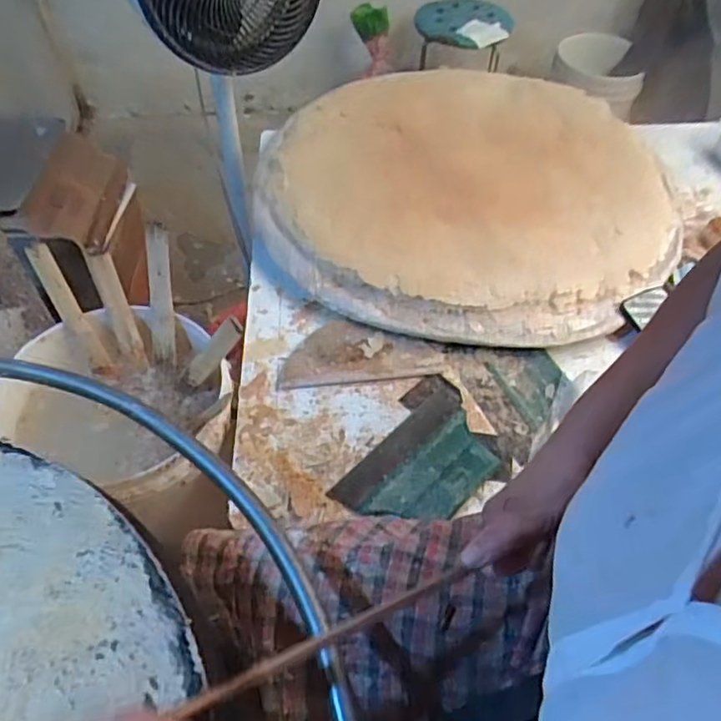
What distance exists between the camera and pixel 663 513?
290mm

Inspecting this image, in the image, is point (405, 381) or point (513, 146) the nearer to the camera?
point (405, 381)

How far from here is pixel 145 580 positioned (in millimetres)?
459

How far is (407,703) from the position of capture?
1.786 ft

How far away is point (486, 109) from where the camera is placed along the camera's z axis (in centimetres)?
110.7

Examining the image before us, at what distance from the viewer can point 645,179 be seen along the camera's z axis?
100.9 cm

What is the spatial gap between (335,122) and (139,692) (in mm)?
937

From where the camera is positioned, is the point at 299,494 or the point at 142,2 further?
the point at 142,2

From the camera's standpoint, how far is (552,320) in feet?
2.736

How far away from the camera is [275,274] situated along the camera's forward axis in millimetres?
900

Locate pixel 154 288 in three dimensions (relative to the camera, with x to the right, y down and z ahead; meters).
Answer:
(-0.280, -0.098, 0.846)

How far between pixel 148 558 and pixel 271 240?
0.553m

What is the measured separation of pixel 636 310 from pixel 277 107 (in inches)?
75.31

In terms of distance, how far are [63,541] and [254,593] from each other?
175 millimetres

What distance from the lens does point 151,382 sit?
86.2 centimetres

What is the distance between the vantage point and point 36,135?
1290 mm

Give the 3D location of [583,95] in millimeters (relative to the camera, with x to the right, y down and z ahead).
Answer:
(403, -479, 1124)

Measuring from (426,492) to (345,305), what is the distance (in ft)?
0.961

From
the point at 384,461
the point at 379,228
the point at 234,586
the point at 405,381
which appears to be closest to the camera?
the point at 234,586

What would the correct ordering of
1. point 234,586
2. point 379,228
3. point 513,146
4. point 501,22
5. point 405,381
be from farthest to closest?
point 501,22
point 513,146
point 379,228
point 405,381
point 234,586

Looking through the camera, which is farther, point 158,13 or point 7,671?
point 158,13

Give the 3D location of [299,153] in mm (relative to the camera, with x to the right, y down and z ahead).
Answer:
(-102, -345, 1036)

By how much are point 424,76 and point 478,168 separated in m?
0.300
